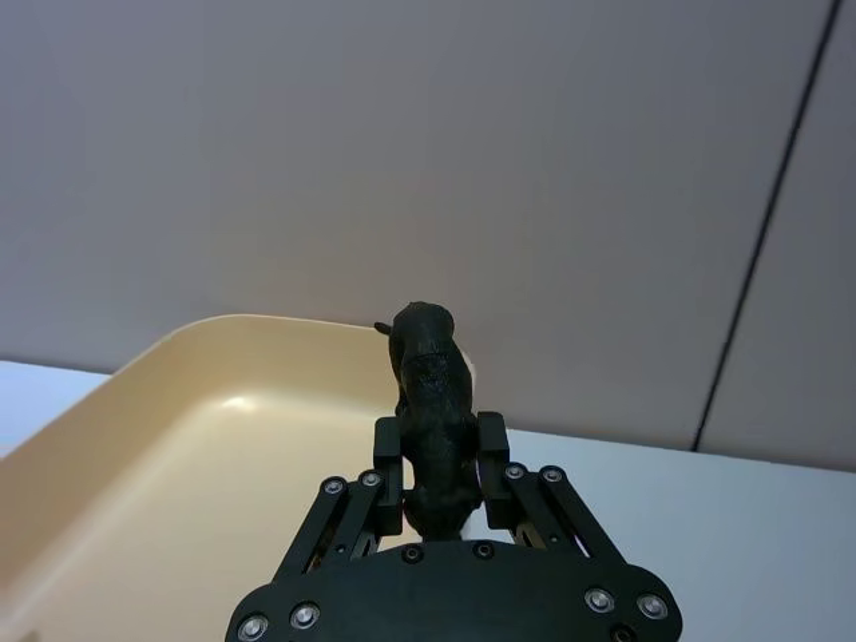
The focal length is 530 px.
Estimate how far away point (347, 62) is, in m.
0.307
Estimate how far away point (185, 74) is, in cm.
33.1
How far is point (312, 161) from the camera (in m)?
0.345
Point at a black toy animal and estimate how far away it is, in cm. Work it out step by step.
Position in the image: (435, 415)
Opposite edges: (400, 426), (473, 414)
Span in pixels = √((473 - 400)² + (426 - 414)²) = 74 px
Physical span ≈ 2.3 cm
Depth = focal length × physical span / span in pixels = 530 × 2.3 / 74 = 16.5 cm
